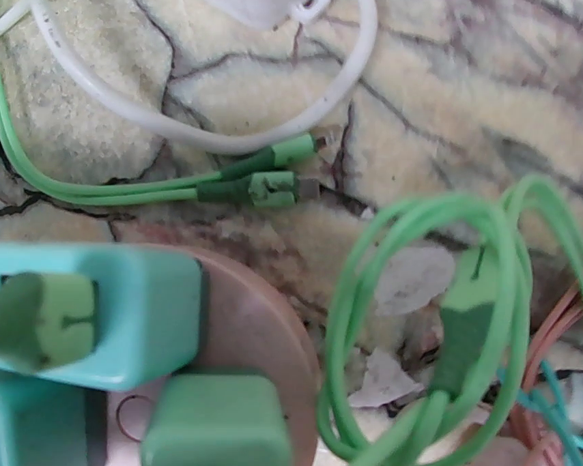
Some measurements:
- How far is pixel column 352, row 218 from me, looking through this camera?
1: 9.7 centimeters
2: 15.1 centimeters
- 2
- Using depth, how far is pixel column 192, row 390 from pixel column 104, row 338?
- 2.2 centimeters
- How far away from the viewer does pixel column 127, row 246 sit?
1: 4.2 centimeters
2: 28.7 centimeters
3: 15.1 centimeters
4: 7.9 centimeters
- 4
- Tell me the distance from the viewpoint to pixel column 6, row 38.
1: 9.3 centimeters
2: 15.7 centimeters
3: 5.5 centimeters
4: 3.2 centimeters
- 2
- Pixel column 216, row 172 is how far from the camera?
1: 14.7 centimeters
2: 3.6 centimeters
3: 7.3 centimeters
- 1
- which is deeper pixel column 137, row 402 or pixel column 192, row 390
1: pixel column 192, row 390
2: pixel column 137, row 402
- 2
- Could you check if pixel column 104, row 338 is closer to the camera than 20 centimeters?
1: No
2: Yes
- 2
